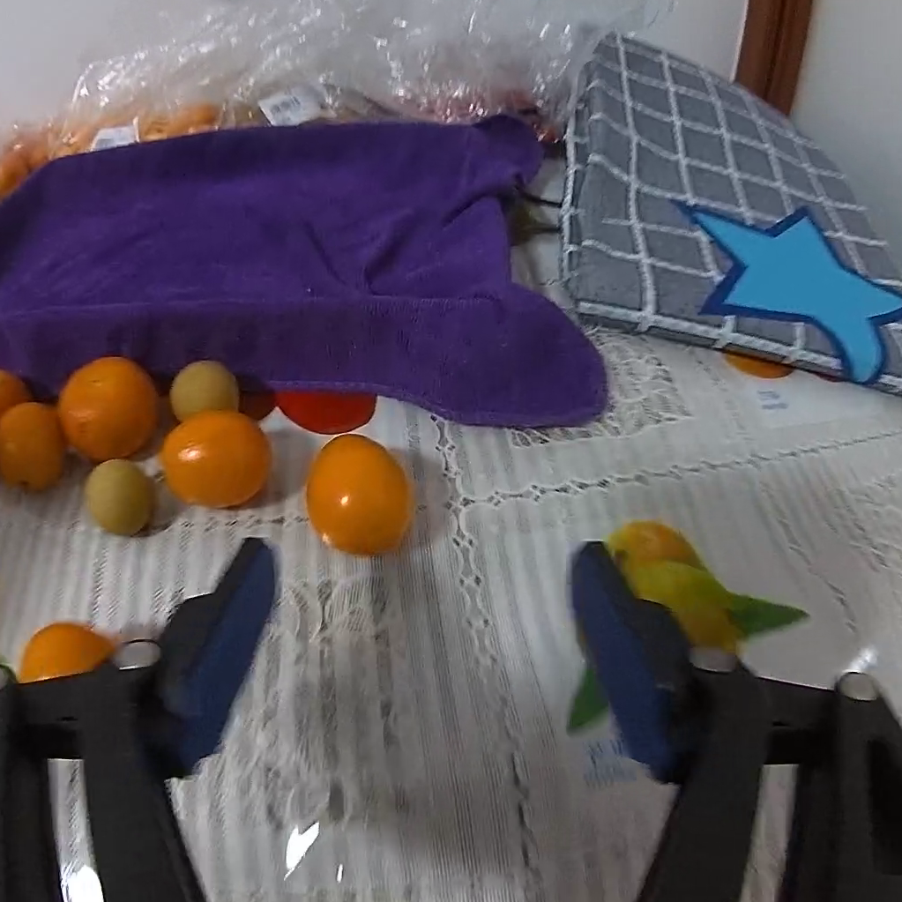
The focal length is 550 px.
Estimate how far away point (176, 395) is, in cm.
18.4
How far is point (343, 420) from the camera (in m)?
0.202
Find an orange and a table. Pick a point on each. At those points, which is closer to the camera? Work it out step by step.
Orange: at (359, 493), depth ≈ 15.0 cm
Table: at (720, 444), depth ≈ 19.2 cm
Compare the depths: 15.0 < 19.2
Closer: orange
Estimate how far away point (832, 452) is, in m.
0.188
